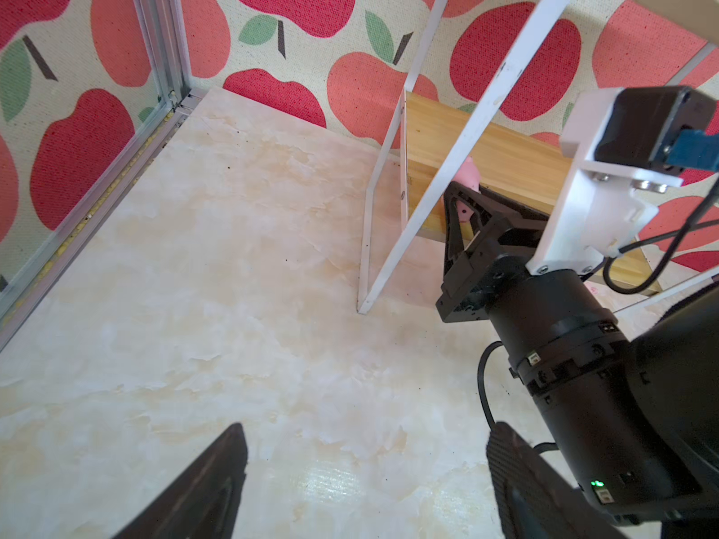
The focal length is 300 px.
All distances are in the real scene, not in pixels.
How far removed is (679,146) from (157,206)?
18.08 inches

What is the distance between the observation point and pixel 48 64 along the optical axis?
314 mm

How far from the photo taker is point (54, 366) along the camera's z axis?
277mm

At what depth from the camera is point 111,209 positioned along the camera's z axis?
0.36m

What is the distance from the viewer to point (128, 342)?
11.84 inches

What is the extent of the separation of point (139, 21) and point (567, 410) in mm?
624

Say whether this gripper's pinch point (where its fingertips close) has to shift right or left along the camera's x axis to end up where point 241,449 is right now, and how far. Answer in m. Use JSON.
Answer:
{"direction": "left", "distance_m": 0.038}

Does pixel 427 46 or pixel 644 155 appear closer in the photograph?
pixel 644 155

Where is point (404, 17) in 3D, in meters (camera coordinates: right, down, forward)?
(0.062, -0.326, 0.409)

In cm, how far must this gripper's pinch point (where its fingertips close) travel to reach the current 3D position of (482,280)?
11.1

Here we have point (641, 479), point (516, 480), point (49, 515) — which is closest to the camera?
point (516, 480)

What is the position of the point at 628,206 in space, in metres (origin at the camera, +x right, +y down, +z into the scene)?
(0.131, -0.029, 0.142)

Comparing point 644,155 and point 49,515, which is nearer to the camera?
point 644,155

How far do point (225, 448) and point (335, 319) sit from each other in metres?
0.29

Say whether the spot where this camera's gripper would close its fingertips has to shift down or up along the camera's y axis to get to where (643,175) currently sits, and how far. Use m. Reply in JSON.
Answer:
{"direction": "up", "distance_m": 0.088}

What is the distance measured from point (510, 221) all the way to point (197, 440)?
30.7cm

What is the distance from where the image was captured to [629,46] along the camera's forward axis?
0.40 metres

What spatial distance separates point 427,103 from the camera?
0.36 metres

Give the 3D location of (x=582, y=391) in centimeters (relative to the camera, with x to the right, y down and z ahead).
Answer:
(10.6, 5.4, 14.1)

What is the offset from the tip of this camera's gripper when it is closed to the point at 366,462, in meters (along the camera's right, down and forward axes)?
(0.005, 0.132, 0.212)

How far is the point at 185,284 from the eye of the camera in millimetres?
341

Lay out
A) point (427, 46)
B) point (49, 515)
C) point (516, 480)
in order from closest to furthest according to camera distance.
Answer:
point (516, 480) → point (49, 515) → point (427, 46)

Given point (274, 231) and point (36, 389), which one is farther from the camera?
point (274, 231)

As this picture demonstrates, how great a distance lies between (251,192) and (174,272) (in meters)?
0.14

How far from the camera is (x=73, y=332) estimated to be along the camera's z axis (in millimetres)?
292

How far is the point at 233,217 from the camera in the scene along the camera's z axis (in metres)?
0.40

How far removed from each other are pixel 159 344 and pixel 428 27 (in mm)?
406
